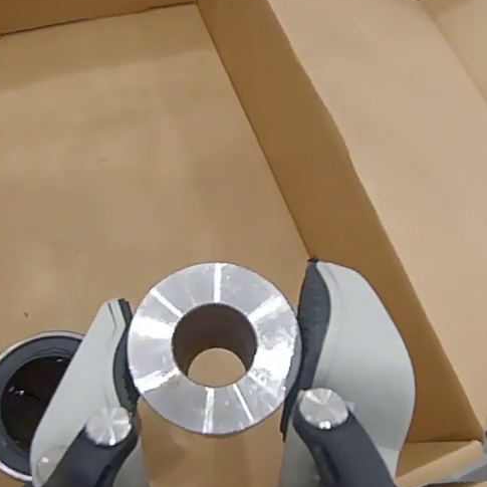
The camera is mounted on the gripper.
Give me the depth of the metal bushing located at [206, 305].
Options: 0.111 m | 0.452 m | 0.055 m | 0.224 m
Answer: 0.111 m
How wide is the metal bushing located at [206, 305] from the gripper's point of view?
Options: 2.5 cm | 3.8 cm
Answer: 3.8 cm
